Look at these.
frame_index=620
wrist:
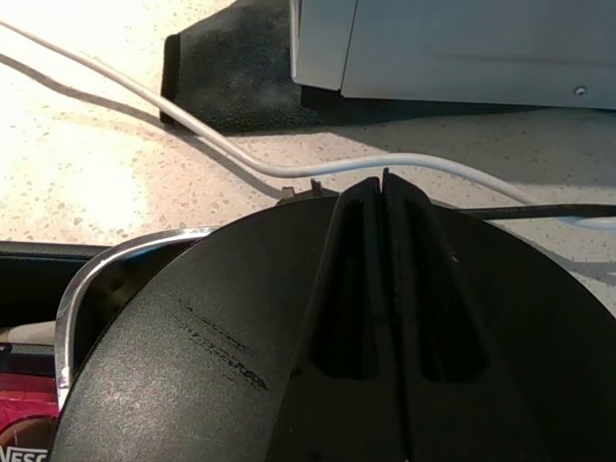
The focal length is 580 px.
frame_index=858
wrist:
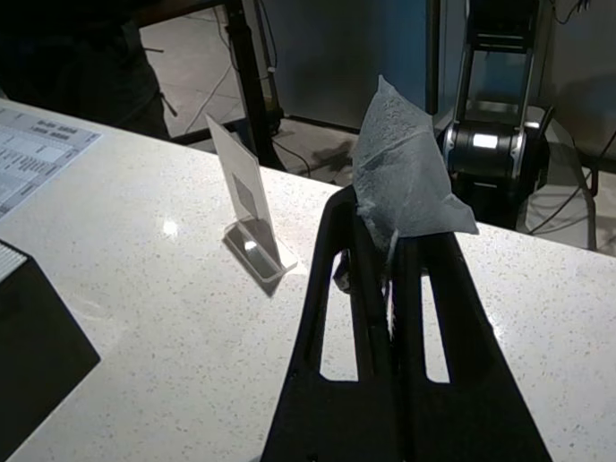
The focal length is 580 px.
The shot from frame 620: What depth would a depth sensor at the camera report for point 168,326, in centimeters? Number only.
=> 10.5
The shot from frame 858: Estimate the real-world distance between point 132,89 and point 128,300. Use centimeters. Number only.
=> 65.3
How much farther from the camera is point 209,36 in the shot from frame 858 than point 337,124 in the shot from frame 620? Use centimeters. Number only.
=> 249.2
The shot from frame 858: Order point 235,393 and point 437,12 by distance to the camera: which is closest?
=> point 235,393
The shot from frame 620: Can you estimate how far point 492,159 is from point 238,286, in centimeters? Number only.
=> 30.1
